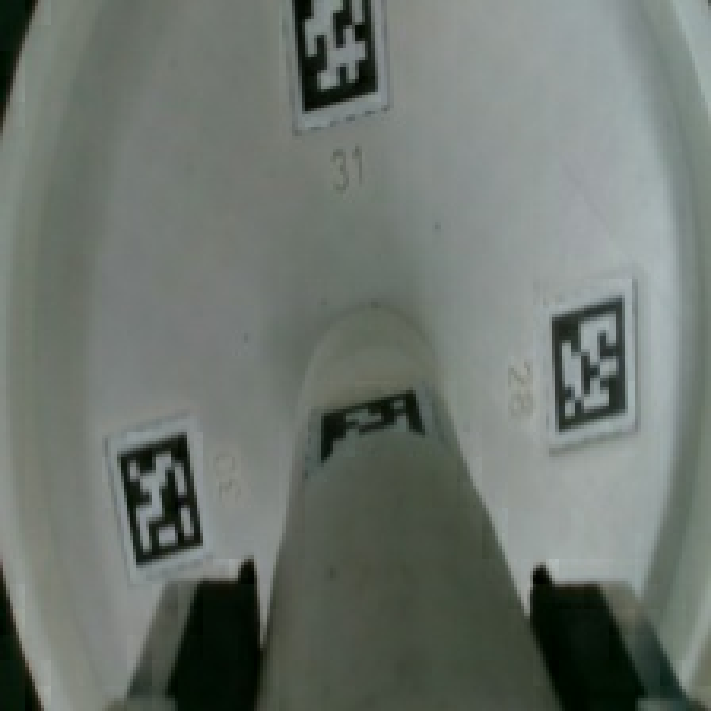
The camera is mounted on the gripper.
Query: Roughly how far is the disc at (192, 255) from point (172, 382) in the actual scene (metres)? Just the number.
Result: 0.02
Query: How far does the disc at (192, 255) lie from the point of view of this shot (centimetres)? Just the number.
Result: 14
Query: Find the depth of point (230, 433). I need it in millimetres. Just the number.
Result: 145
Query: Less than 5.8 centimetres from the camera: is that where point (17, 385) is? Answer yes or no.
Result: No.
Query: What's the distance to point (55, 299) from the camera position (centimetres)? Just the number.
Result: 14
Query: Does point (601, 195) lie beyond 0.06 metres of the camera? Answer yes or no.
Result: Yes.
